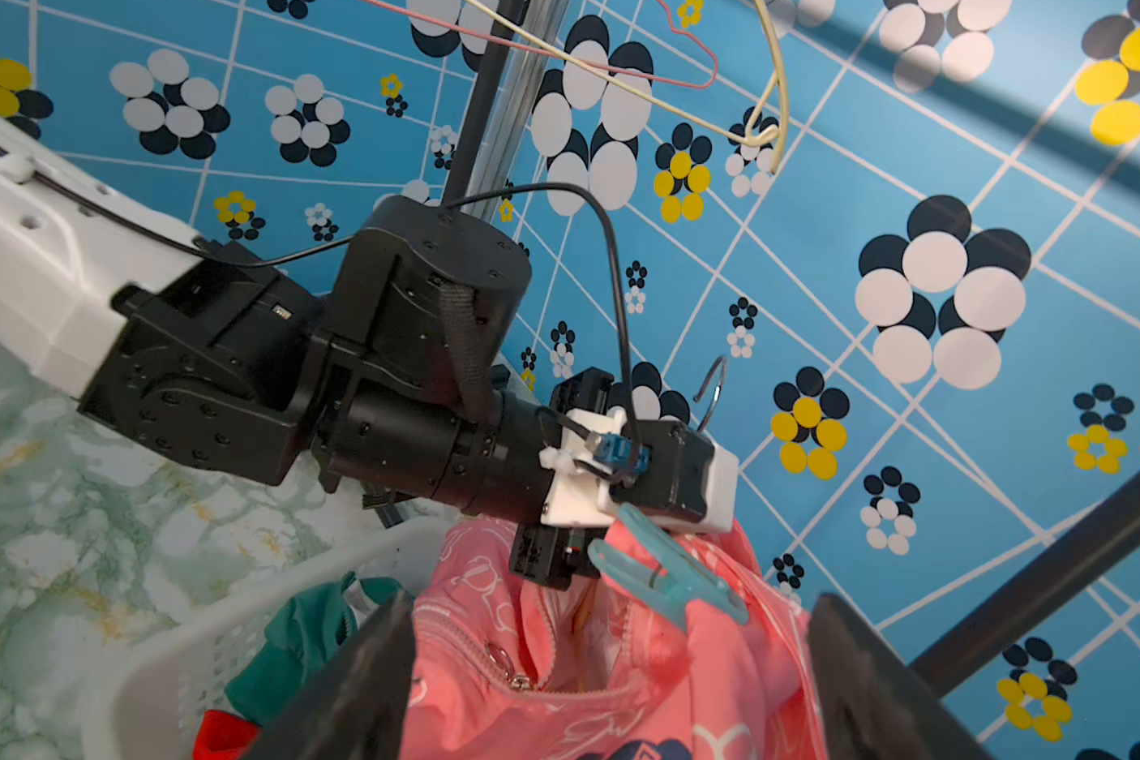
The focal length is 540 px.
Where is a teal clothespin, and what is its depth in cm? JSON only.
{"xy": [678, 581], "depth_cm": 18.9}
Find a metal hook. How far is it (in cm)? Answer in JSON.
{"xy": [722, 361], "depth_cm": 69.4}
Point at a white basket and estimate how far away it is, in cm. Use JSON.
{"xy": [154, 696], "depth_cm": 35.5}
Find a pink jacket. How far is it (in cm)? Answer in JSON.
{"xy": [570, 702], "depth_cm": 24.6}
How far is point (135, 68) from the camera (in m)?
0.574
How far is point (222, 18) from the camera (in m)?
0.599
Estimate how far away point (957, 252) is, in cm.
52.6
